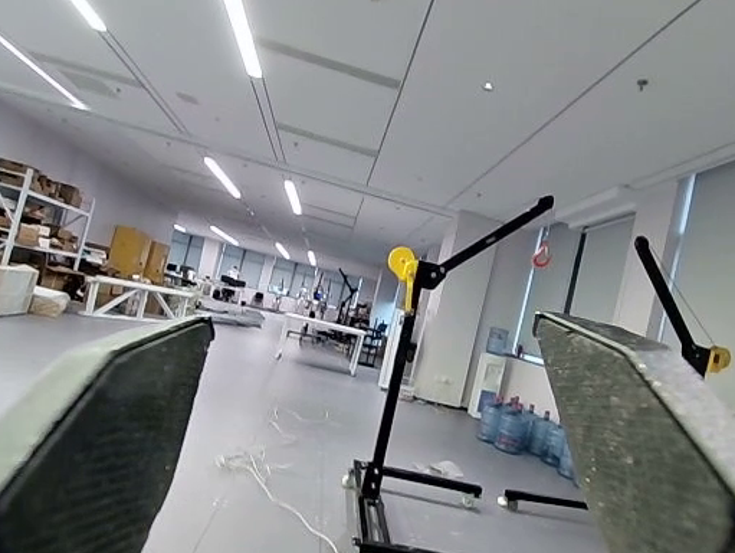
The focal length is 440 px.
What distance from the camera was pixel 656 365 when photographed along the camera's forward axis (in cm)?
6.5

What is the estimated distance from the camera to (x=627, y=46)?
2069mm

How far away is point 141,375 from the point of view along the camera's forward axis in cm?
7.2

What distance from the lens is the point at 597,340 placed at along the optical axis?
7.5 centimetres

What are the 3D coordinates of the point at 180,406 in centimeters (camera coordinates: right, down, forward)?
(-3.7, 2.6, 8.4)

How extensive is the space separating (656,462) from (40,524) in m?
0.081

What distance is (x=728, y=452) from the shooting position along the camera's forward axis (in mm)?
53

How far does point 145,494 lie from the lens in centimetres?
7.2

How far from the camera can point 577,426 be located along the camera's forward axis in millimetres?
80

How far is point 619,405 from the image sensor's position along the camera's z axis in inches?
2.68

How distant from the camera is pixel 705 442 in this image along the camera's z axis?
0.054 metres

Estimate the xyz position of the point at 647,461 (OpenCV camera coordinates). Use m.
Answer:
(0.040, 0.027, 0.061)

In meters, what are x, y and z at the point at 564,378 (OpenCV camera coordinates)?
(0.039, 0.020, 0.086)

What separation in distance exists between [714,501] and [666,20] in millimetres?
2449
